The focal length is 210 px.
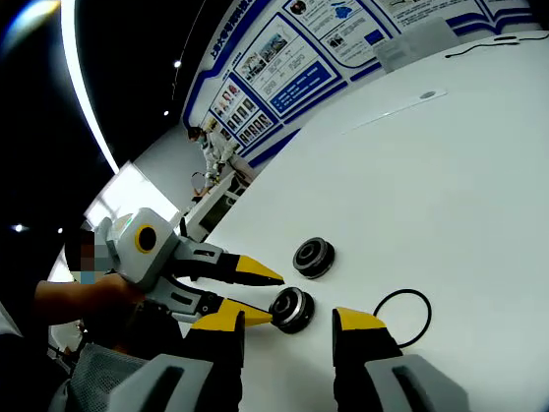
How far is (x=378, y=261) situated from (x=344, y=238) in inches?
2.26

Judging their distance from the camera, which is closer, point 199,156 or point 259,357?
point 259,357

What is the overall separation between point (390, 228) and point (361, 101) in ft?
2.05

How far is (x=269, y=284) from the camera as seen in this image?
0.611 feet

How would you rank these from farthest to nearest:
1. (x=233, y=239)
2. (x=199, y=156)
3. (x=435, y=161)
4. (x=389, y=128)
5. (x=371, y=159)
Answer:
(x=199, y=156) > (x=233, y=239) > (x=389, y=128) > (x=371, y=159) > (x=435, y=161)

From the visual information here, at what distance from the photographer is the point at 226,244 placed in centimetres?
50.2

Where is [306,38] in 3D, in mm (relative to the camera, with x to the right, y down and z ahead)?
(294, -1752, 1639)

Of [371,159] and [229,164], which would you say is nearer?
[371,159]

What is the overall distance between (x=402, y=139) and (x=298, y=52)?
2217 millimetres

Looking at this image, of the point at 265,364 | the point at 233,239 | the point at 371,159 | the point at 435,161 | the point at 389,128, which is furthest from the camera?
the point at 233,239

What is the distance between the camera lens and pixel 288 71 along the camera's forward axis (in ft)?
6.83

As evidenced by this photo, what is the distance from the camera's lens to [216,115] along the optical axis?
132.19 inches

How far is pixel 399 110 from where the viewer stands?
34.8cm

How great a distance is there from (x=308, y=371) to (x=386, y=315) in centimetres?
7.3

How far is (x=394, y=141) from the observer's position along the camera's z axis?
281mm

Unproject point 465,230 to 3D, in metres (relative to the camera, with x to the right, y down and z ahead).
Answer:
(0.141, 0.017, 0.105)

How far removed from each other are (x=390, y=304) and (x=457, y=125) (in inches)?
9.79

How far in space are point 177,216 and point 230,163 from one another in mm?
2163

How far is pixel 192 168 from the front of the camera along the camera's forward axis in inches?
163.14

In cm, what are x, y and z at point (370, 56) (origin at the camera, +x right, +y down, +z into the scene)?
(88.4, -145.5, 146.3)

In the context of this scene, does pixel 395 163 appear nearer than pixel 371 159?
Yes

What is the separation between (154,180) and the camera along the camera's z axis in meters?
3.75

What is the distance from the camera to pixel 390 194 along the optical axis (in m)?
0.21
